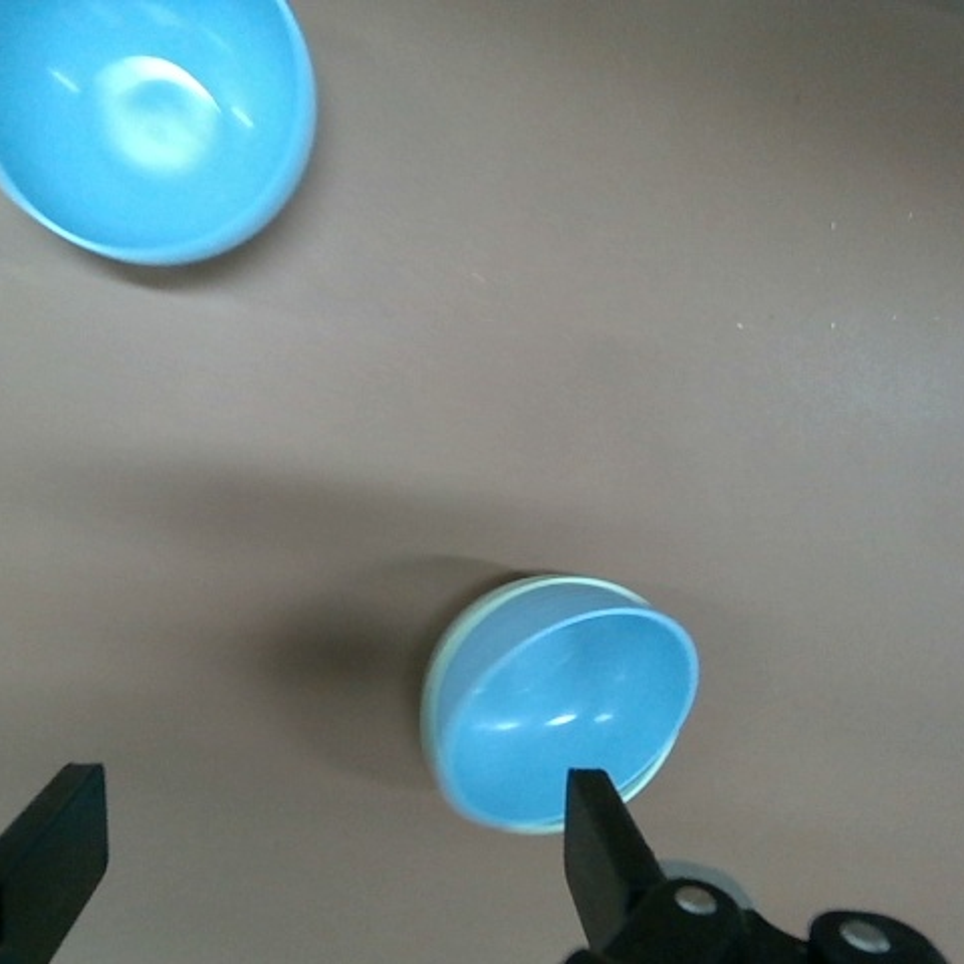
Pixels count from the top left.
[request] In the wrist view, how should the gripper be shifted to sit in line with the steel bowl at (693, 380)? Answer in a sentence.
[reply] This photo doesn't show any steel bowl.
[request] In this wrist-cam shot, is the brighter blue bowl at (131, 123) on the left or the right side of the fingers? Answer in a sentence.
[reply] The lateral correction needed for the brighter blue bowl at (131, 123) is to the left.
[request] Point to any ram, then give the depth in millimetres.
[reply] I can't see the ram here.
